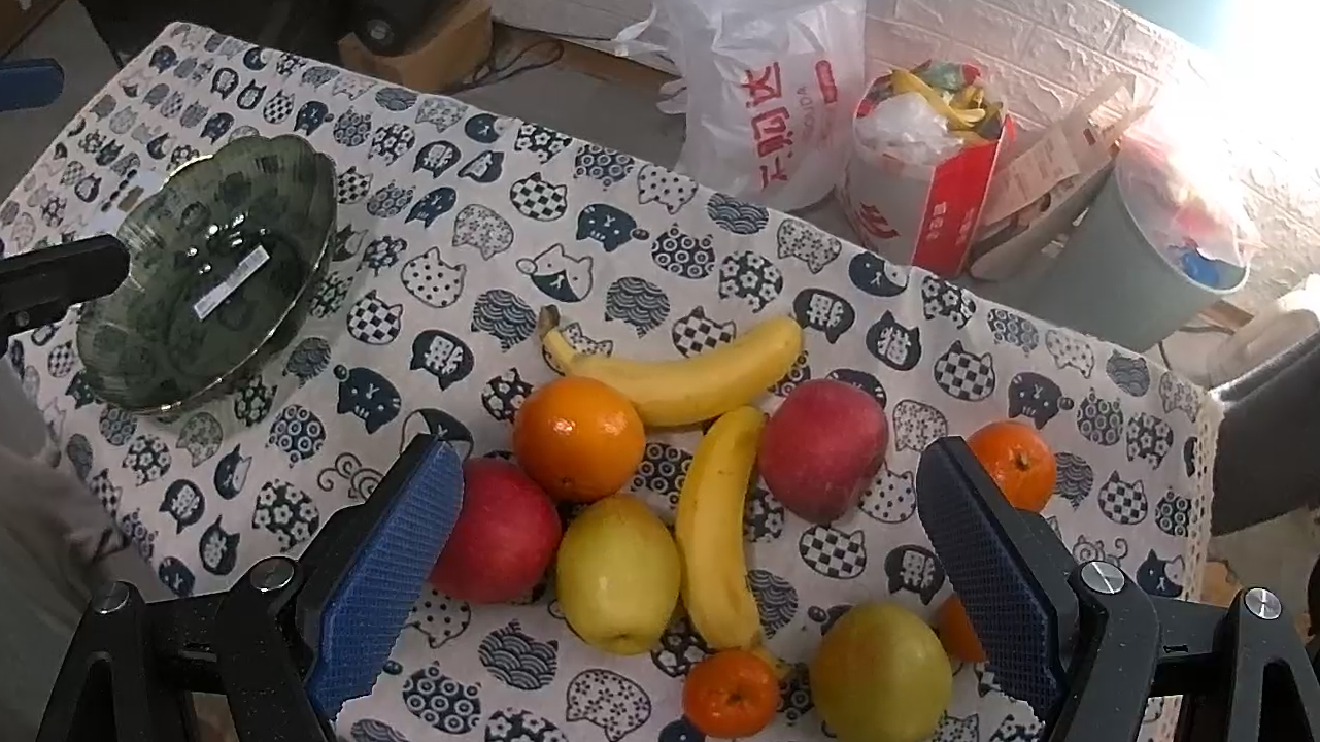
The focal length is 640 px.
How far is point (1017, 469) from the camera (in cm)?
30.7
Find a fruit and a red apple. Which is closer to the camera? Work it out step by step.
Fruit: at (823, 440), depth ≈ 30.4 cm
Red apple: at (498, 552), depth ≈ 25.6 cm
Comparison: 25.6 < 30.4
Answer: red apple
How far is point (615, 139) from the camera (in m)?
0.996
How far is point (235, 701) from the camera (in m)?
0.048
